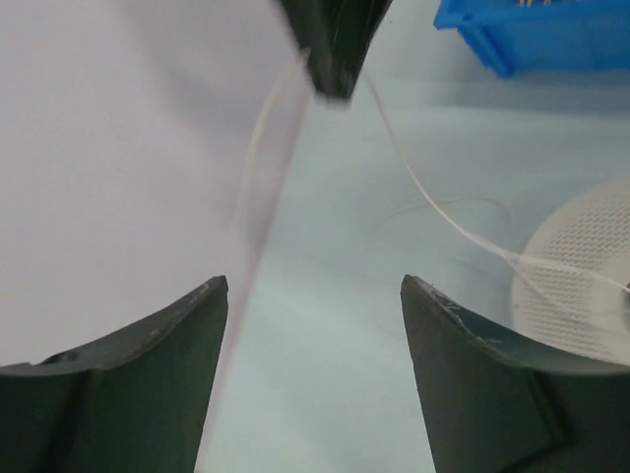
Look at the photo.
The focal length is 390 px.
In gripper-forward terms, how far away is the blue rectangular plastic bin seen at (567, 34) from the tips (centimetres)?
Approx. 26 centimetres.
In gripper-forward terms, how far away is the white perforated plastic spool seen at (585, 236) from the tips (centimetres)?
Approx. 11 centimetres.
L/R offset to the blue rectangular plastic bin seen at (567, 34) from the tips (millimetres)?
217 millimetres to the right.
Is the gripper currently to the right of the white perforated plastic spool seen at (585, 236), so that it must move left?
No.
